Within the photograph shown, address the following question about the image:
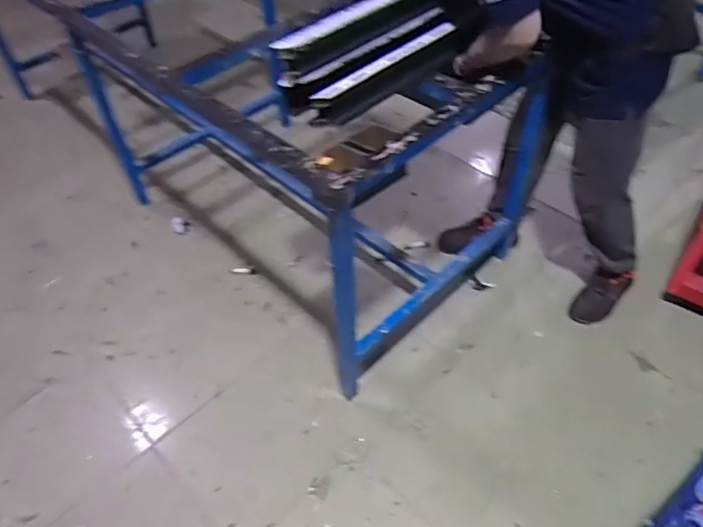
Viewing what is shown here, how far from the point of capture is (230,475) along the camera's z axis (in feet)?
4.913

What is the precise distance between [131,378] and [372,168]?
1.129 m

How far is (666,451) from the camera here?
1.461 m

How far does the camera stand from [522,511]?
4.543 ft

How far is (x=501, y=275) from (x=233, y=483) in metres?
1.090

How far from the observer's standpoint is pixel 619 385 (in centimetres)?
162.3

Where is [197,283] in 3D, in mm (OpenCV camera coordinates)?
(-633, 78, 2208)

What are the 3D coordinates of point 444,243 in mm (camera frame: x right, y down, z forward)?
(337, -74, 1986)

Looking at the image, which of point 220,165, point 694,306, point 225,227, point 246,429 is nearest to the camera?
point 246,429

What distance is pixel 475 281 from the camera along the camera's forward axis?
6.231 ft

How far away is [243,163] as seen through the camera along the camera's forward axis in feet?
8.643

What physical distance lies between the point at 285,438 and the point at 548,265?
1086 millimetres

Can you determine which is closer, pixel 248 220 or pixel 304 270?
pixel 304 270

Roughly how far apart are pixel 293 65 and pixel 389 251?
2.673 feet

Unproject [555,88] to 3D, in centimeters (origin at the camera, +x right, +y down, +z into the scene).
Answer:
(54.4, -47.0, 143.5)

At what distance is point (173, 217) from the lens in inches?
85.08

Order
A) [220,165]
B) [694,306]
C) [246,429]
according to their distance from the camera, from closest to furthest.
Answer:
1. [246,429]
2. [694,306]
3. [220,165]

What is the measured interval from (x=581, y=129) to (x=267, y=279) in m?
1.147

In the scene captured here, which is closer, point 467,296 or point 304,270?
point 467,296

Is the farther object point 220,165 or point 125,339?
point 220,165

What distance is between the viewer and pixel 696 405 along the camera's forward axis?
1.541 m

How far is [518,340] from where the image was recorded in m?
1.753

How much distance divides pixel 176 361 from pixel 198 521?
536 millimetres
